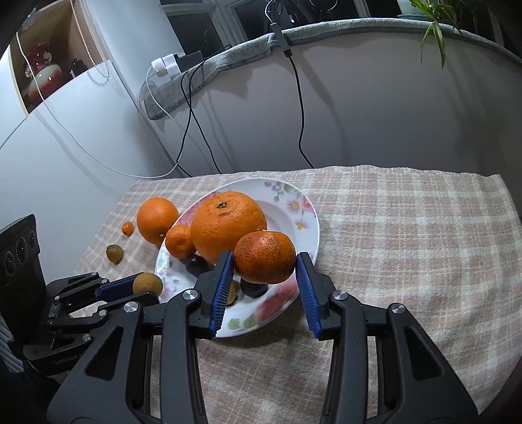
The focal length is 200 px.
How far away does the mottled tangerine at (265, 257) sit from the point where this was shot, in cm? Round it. Roughly 11 centimeters from the viewpoint.
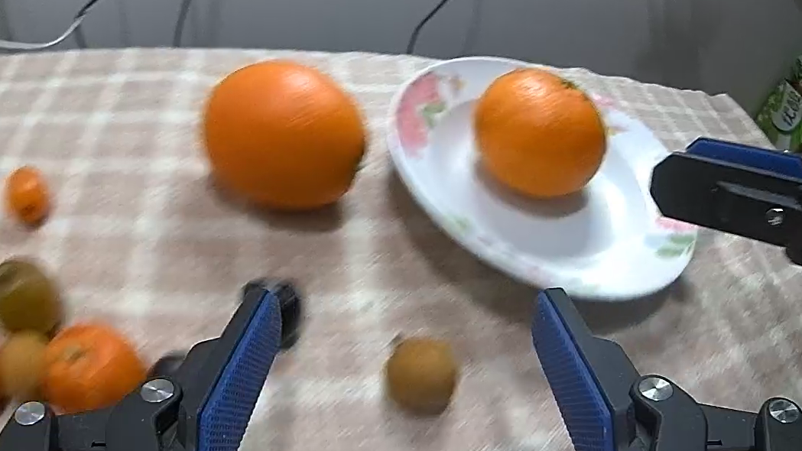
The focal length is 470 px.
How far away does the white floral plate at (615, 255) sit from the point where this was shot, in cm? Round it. Roughly 22 centimeters from the viewpoint.
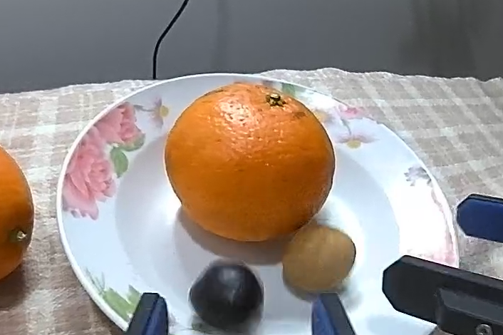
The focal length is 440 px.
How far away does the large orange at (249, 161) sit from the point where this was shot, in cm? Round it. Roughly 16 centimeters from the viewpoint.
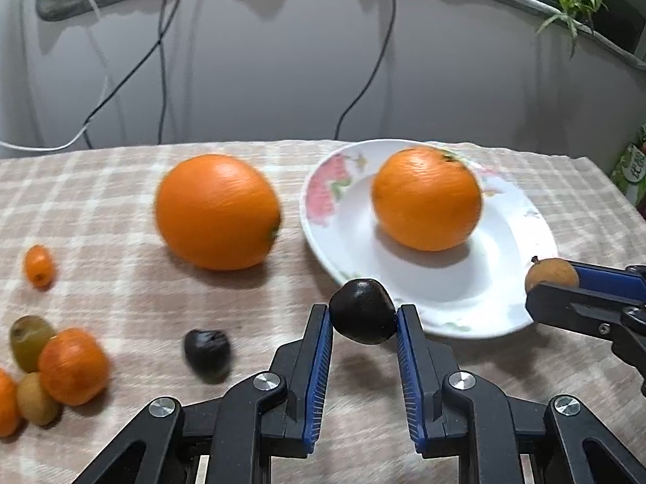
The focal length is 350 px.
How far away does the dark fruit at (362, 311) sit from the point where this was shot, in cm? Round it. Roughly 11 centimeters from the viewpoint.
